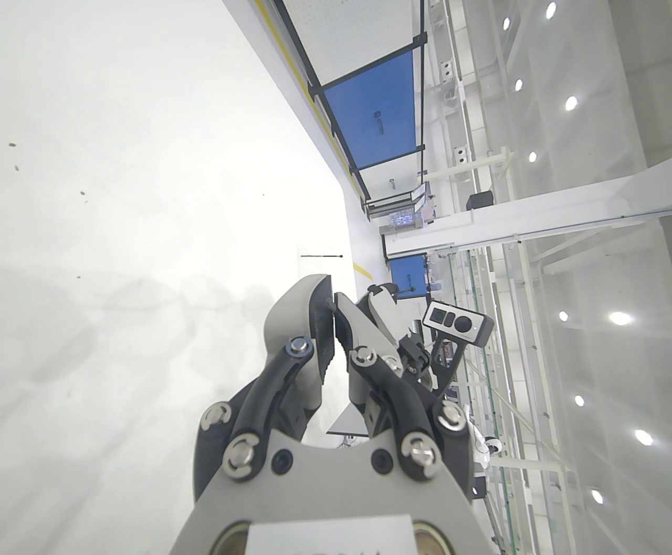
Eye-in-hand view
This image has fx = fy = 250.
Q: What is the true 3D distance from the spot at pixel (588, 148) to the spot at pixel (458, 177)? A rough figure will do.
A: approximately 6 ft
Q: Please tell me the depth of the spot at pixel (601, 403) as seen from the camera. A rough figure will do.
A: approximately 10 ft
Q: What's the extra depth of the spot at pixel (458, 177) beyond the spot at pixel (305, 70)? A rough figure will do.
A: approximately 8 ft
